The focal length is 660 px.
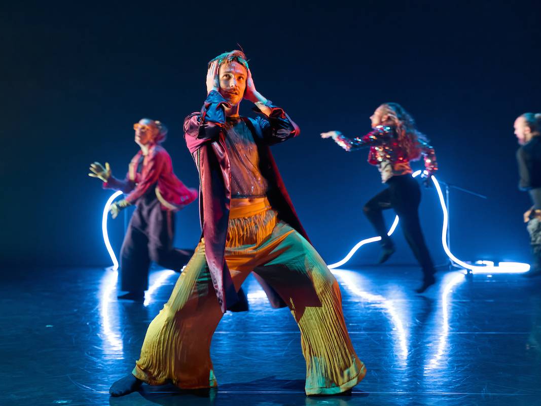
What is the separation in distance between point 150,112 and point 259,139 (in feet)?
19.4

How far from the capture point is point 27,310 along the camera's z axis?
563 centimetres

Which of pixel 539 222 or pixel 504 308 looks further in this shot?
pixel 539 222

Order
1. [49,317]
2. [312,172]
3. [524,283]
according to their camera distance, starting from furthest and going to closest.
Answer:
[312,172] → [524,283] → [49,317]

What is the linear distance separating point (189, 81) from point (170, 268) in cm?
345

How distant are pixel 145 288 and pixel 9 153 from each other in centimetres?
422

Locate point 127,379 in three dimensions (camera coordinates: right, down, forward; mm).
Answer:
(-708, 869, 3260)

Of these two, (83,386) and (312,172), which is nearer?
(83,386)

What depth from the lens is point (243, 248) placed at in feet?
10.4

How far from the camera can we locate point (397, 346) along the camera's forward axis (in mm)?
4166

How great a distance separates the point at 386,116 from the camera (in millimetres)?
6347

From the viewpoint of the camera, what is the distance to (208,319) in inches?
124

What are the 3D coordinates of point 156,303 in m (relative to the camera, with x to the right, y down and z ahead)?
(-1.01, 0.89, 5.88)

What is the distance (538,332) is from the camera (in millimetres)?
4507

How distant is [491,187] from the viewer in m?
8.51

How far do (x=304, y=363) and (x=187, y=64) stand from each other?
19.2ft

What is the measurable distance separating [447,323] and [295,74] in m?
4.68

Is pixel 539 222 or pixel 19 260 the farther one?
pixel 19 260

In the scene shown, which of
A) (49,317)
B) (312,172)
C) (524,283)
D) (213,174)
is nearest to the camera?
(213,174)

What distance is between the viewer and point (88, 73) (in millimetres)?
8953

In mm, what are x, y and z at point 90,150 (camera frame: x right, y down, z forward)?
(-2463, -711, 9031)

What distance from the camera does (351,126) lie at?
28.4ft

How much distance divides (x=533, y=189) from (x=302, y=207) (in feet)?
9.49
